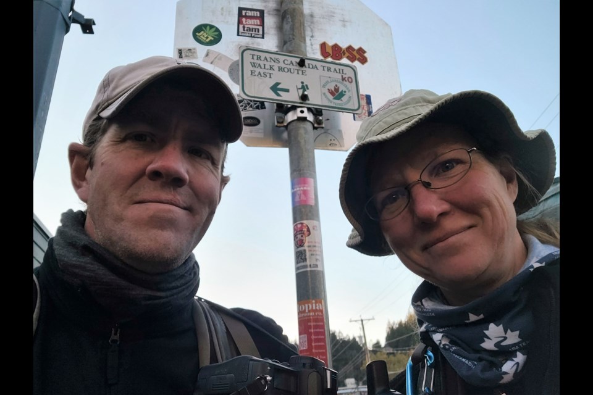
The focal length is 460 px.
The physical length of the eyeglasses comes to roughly 15 cm.
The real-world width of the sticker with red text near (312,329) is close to 6 cm.
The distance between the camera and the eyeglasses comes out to 53 cm.
